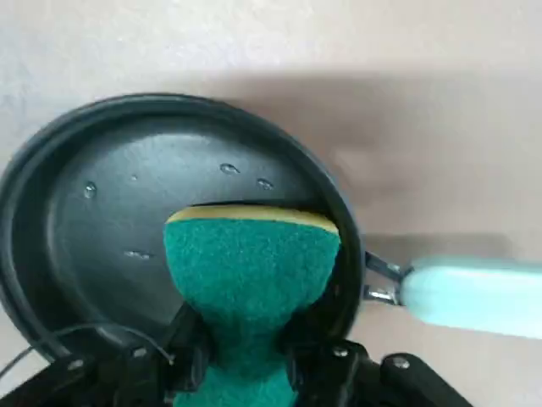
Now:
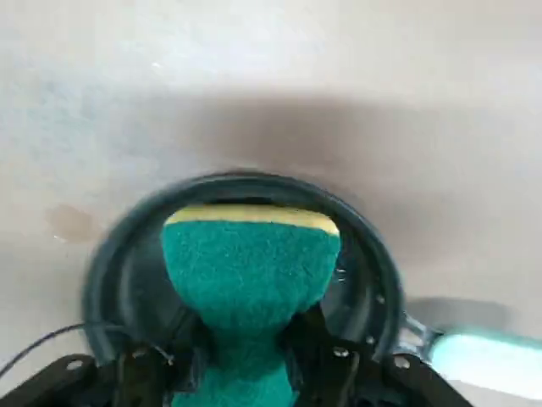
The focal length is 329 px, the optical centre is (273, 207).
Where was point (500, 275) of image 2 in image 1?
[493, 194]
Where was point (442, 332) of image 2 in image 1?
[413, 268]
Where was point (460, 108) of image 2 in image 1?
out of view
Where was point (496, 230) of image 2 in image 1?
[478, 135]
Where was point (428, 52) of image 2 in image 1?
out of view
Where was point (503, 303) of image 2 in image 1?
[503, 231]
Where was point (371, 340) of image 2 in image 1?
[337, 290]
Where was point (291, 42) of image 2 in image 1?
out of view
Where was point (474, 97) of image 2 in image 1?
out of view
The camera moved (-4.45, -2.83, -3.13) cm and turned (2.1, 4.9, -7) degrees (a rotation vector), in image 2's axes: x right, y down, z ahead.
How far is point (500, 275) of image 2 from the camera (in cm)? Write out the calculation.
Same point in image 1: (493, 194)
Lens distortion: small
Without the rotation = (493, 194) rotated by (-2.1, -4.9, 7) degrees = (454, 230)
Disparity in x = 454 - 500 = -46 px
Pixels from centre = 454 - 273 = 181 px
Depth = (focal length * move right - pixels from centre * move ahead) / disparity = (329 * (-4.45) - 181 * (-3.13)) / (-46) = (-1464.05 - (-566.53)) / (-46) = -897.52 / (-46) = 19.5 cm
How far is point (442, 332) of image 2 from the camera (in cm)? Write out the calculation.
Same point in image 1: (413, 268)
Lens distortion: small
Without the rotation = (413, 268) rotated by (-2.1, -4.9, 7) degrees = (373, 293)
Disparity in x = 373 - 442 = -69 px
Pixels from centre = 373 - 273 = 100 px
Depth = (focal length * move right - pixels from centre * move ahead) / disparity = (329 * (-4.45) - 100 * (-3.13)) / (-69) = (-1464.05 - (-313)) / (-69) = -1151.05 / (-69) = 16.7 cm
